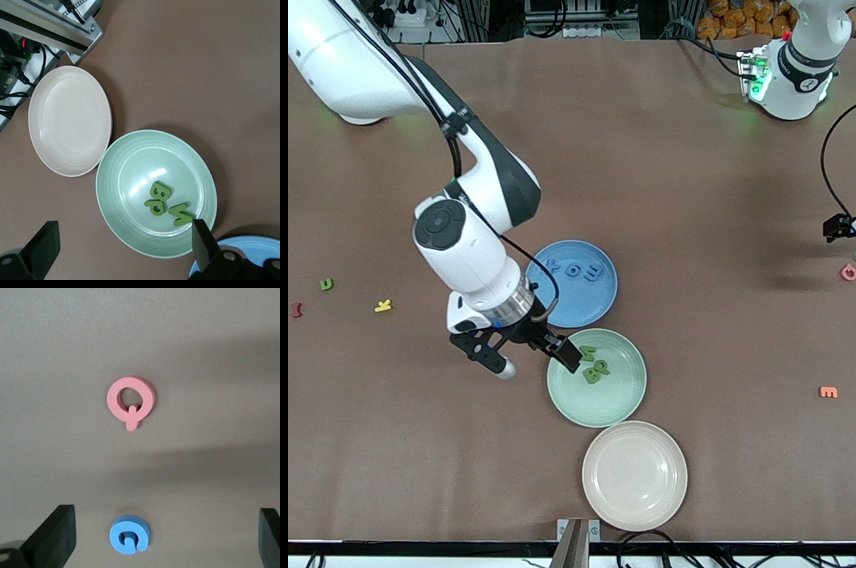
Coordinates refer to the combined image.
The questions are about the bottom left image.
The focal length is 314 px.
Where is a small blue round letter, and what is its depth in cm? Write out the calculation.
Pixel: (128, 536)
Edge pixels: (109, 535), (149, 535)
Apparent span = 149 - 109 = 40 px
Real span: about 3.3 cm
Depth = focal length * real span / apparent span = 314 * 3.3 / 40 = 25.9 cm
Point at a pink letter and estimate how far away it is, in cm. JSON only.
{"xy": [132, 401], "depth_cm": 22.7}
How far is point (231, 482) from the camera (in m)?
0.240
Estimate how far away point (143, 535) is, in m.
0.249
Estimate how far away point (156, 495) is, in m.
0.247
